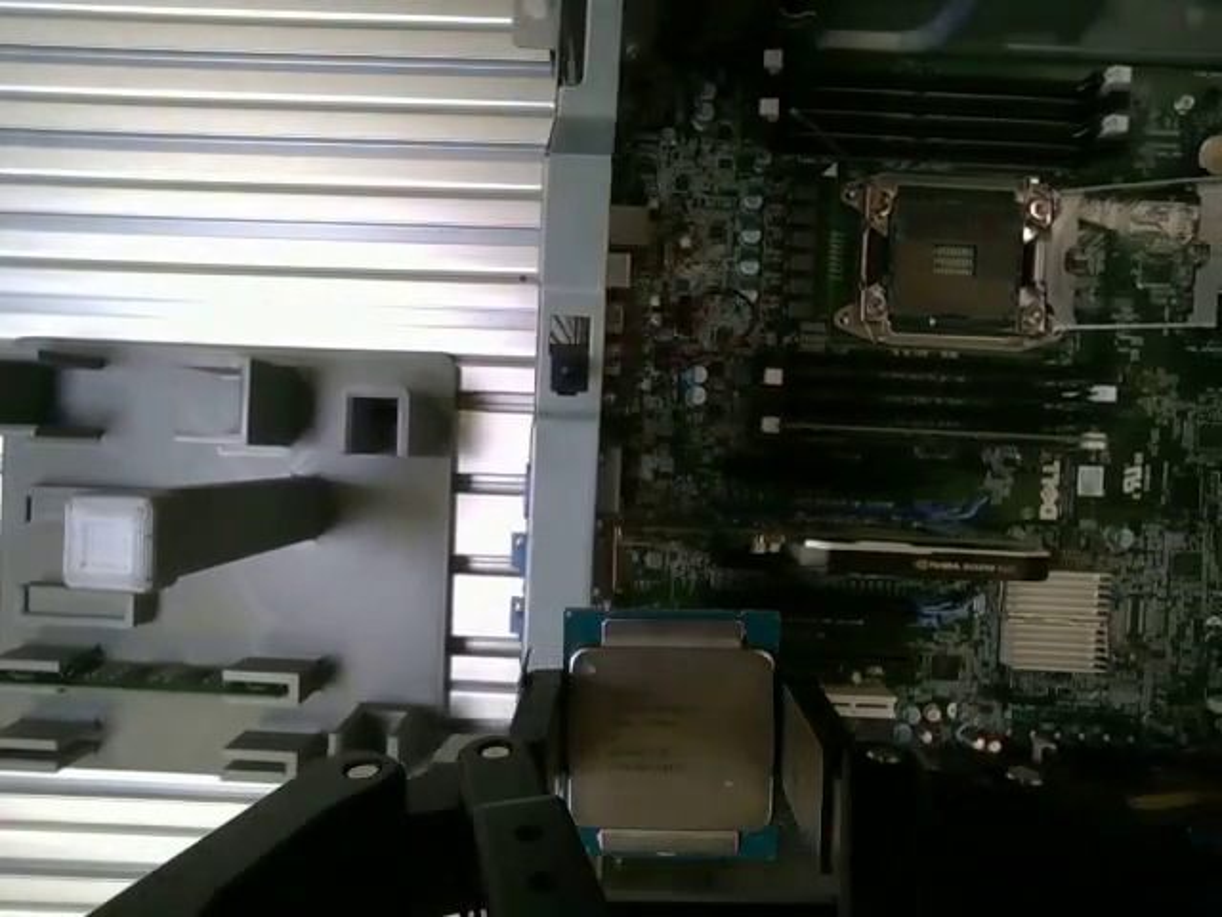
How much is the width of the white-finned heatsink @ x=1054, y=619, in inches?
1.9 inches
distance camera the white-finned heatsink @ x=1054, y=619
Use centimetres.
33.3 centimetres
